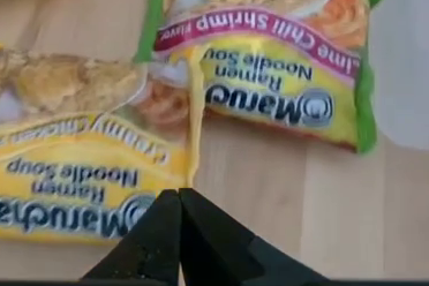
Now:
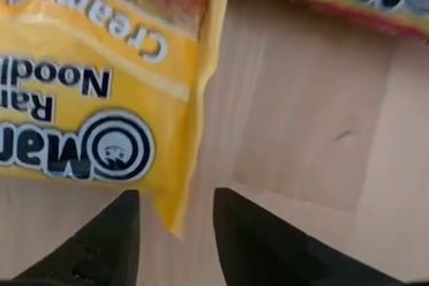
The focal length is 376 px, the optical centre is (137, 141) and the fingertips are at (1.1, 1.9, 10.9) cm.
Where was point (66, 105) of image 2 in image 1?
[112, 193]
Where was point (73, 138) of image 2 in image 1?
[116, 213]
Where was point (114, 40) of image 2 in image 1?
[139, 154]
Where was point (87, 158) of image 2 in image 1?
[125, 224]
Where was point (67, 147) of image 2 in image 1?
[113, 218]
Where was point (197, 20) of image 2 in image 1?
[184, 138]
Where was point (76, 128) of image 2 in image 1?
[119, 206]
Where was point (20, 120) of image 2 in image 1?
[83, 203]
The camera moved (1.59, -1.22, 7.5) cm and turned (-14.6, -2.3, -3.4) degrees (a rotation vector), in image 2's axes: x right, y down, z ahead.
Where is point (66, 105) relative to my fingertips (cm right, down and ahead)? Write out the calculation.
Match in image 1: (112, 193)
Lens distortion: small
With the camera's turn undone = (112, 193) rotated by (14.6, 2.3, 3.4) degrees = (127, 96)
Disparity in x = 127 - 66 = 61 px
Pixels from centre = 127 - 137 = -10 px
Depth = (focal length × move right - pixels from centre × move ahead) / disparity = (376 × 1.59 - (-10) × 7.5) / 61 = (597.84 - (-75)) / 61 = 672.84 / 61 = 11.0 cm
Right of the camera = (x - centre x) × depth / focal length = (66 - 137) × 11.0 / 376 = -2.1 cm
Down from the camera = (y - centre y) × depth / focal length = (105 - 141) × 11.0 / 376 = -1.1 cm
From the fingertips = (right, down, depth) - fingertips = (-2.1, -1.1, 11.0) - (1.1, 1.9, 10.9) = (-3.2, -3.0, 0.1) cm
Would closing now pinch that exact spot? no
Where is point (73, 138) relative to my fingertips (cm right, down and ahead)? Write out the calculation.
Match in image 1: (116, 213)
Lens distortion: small
With the camera's turn undone = (116, 213) rotated by (14.6, 2.3, 3.4) degrees = (130, 115)
Disparity in x = 130 - 73 = 57 px
Pixels from centre = 130 - 137 = -7 px
Depth = (focal length × move right - pixels from centre × move ahead) / disparity = (376 × 1.59 - (-7) × 7.5) / 57 = (597.84 - (-52.5)) / 57 = 650.34 / 57 = 11.4 cm
Right of the camera = (x - centre x) × depth / focal length = (73 - 137) × 11.4 / 376 = -1.9 cm
Down from the camera = (y - centre y) × depth / focal length = (138 - 141) × 11.4 / 376 = -0.1 cm
From the fingertips = (right, down, depth) - fingertips = (-1.9, -0.1, 11.4) - (1.1, 1.9, 10.9) = (-3.0, -2.0, 0.5) cm
Would closing now pinch that exact spot? maybe
